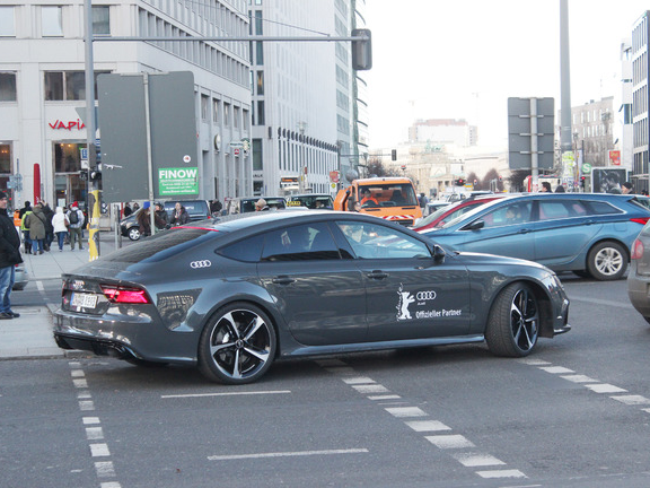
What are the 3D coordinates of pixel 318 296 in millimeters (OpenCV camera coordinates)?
(-54, 459, 9398)

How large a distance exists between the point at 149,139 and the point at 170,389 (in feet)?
24.9

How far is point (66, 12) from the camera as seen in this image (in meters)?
58.9

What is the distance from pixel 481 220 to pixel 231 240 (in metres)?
10.4

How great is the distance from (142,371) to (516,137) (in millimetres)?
15803

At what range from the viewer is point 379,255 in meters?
9.84

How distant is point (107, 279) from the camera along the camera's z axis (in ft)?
29.2

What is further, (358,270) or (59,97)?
(59,97)

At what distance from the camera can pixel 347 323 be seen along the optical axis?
950 cm

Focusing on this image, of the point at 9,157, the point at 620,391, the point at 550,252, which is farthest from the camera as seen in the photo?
the point at 9,157

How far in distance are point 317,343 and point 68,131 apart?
51963 millimetres

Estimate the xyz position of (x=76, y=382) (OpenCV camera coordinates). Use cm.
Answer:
(-218, 121, 942)

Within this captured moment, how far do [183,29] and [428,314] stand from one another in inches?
2420

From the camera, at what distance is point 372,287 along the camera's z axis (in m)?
9.64

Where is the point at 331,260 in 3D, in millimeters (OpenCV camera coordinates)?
(55, 146, 9595)

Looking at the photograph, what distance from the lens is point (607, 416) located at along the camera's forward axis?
7681mm

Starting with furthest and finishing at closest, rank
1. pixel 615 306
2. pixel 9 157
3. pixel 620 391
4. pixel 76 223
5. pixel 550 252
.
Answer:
pixel 9 157 → pixel 76 223 → pixel 550 252 → pixel 615 306 → pixel 620 391

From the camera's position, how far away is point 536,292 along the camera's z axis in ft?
34.9

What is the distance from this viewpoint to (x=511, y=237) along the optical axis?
62.3 ft

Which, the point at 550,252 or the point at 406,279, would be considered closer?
the point at 406,279

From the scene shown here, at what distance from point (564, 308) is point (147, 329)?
4366 millimetres

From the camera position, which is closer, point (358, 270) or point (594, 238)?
point (358, 270)

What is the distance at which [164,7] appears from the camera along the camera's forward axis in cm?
6473
